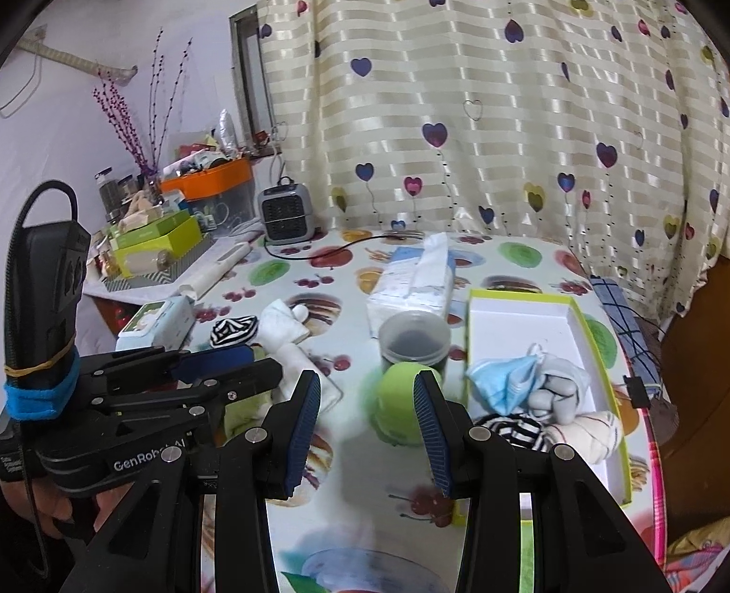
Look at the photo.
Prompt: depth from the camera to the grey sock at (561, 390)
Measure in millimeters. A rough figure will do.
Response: 191 mm.

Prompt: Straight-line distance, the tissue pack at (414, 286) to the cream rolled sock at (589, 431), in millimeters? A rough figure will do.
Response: 222 mm.

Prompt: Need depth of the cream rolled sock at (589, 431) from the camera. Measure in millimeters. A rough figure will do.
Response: 158 mm.

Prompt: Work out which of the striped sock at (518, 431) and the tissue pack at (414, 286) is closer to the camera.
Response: The striped sock.

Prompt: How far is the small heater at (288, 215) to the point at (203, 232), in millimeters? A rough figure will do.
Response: 358 mm.

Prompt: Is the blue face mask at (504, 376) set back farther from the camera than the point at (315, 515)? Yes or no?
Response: Yes.

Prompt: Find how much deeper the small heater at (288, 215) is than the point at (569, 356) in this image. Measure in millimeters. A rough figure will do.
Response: 332 mm.

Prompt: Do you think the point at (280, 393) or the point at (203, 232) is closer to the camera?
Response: The point at (280, 393).

